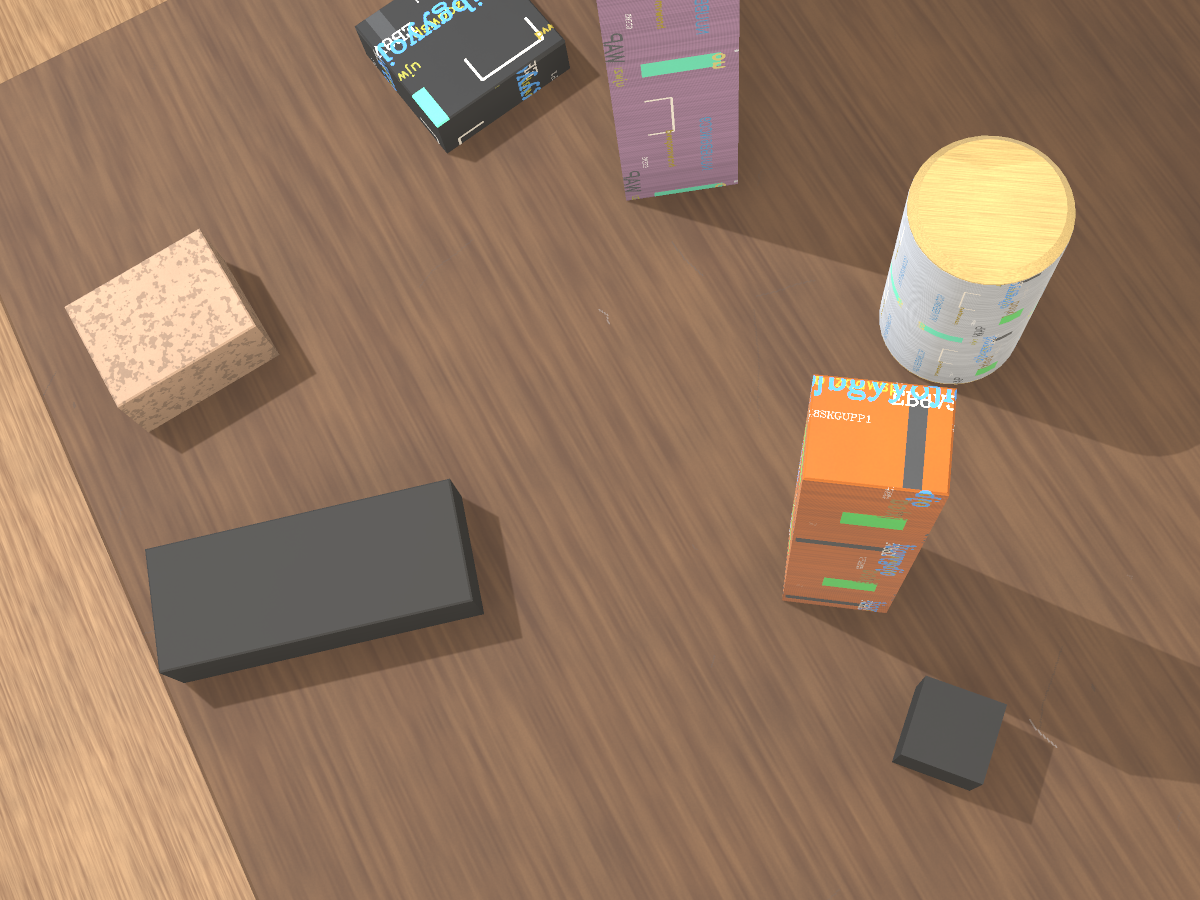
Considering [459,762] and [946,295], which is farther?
[459,762]

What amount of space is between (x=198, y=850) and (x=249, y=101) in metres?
0.82

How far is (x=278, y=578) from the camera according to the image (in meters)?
0.64

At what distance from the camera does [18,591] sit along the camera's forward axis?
1.42 metres

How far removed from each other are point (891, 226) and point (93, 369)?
40.3 cm

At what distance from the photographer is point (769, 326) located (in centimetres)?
69.0

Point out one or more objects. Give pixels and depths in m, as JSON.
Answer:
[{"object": "can", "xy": [973, 256], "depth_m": 0.560}, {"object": "cube", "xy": [949, 733], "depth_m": 0.591}]

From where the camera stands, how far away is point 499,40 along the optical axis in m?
0.72

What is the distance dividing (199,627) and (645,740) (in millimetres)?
205

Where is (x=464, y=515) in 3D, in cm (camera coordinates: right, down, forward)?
(-6.4, 3.1, 67.0)

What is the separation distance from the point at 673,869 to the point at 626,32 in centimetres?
35.4

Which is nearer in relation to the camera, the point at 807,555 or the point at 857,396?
the point at 857,396

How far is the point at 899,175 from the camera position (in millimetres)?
708

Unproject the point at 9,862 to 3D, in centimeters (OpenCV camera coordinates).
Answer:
(-55.5, 38.8, 134.0)

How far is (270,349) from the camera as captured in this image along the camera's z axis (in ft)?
2.29

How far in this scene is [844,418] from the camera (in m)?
0.47

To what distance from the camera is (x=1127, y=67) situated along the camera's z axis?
71.5 cm

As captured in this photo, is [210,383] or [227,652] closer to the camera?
[227,652]
